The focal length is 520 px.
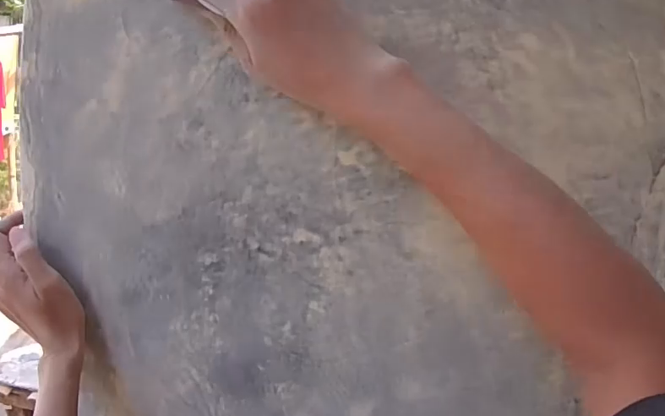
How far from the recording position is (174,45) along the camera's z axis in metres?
0.340

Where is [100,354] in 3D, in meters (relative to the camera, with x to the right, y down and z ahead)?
(-0.209, 0.125, 0.416)

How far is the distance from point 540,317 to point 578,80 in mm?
185

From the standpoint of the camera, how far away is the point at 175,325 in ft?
1.327

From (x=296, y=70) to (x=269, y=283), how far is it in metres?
0.170

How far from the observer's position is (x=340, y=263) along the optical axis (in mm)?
388

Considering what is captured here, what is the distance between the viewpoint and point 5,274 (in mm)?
345

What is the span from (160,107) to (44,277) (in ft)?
0.511

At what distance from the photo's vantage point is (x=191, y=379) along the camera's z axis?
421mm

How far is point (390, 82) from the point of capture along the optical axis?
29.0 centimetres

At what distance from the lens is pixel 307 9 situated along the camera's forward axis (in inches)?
11.43

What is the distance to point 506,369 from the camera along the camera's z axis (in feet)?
1.335

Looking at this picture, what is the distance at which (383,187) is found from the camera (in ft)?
1.209

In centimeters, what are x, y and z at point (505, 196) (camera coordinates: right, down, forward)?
(9.1, -0.7, 26.4)

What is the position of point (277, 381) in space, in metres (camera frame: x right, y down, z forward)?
(-0.048, 0.145, 0.418)
